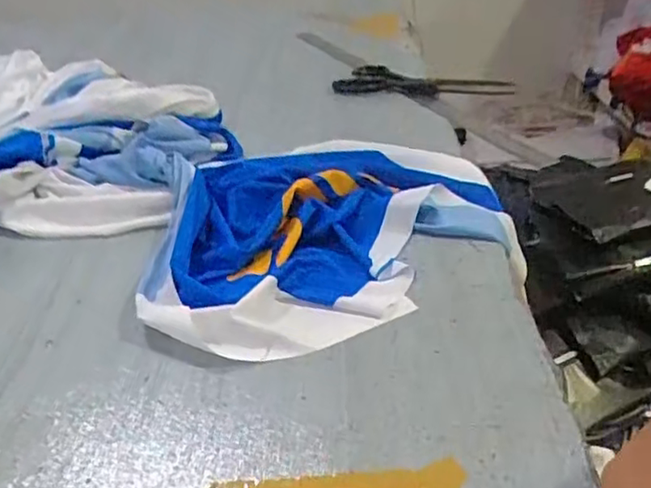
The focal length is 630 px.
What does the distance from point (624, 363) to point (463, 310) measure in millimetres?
675

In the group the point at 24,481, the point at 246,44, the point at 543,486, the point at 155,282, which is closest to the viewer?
the point at 543,486

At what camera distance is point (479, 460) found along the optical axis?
0.365 meters

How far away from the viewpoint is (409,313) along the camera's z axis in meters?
0.476

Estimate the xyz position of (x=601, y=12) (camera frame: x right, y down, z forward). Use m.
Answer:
(0.659, -0.554, 1.496)

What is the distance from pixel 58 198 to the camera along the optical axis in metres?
0.653

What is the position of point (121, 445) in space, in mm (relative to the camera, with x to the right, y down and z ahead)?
(-129, 128, 403)

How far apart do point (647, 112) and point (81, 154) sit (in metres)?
1.222

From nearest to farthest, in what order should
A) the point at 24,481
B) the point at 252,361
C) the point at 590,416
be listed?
the point at 24,481 < the point at 252,361 < the point at 590,416

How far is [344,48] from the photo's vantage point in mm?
1032

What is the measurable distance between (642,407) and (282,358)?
0.781m

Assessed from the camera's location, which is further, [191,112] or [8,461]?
[191,112]

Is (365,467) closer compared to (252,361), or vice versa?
(365,467)

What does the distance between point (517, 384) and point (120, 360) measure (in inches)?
11.07

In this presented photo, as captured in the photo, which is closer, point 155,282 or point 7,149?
point 155,282

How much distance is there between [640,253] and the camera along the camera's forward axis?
3.237 feet

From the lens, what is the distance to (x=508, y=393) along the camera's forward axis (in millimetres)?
401

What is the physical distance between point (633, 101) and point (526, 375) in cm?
122.5

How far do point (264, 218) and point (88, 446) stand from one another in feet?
0.824

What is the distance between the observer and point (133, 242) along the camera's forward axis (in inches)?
23.94

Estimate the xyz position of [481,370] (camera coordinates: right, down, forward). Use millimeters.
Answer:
(105, 85, 422)

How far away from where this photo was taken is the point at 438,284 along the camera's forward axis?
0.503 meters

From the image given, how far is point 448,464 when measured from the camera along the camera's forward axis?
0.365 meters
